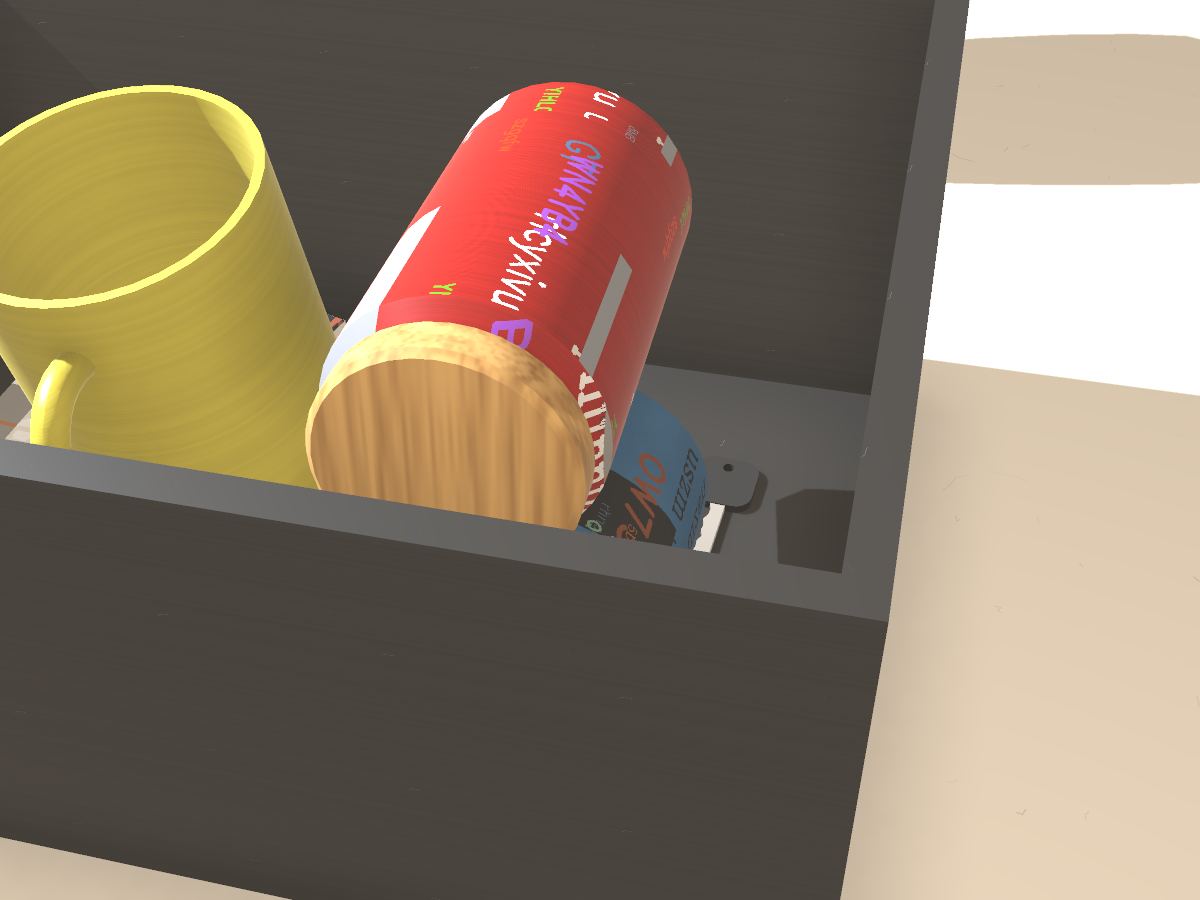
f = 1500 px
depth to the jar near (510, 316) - 14.0 inches
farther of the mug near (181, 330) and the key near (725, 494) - the key
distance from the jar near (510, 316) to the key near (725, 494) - 8.1 inches
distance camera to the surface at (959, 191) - 26.9 inches
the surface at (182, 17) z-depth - 21.1 inches
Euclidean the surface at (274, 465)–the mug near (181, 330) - 2.5 inches
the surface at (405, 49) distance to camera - 20.6 inches
